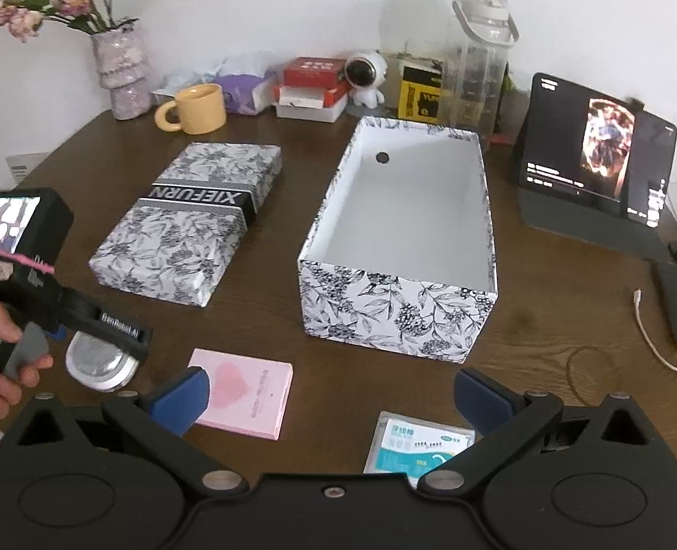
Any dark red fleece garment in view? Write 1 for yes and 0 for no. 0
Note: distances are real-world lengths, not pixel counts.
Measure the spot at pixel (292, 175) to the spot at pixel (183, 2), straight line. Roughly 496 millimeters in a straight line.
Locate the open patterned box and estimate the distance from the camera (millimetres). (409, 228), 443 millimeters
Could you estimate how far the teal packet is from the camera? Roughly 259 millimeters.
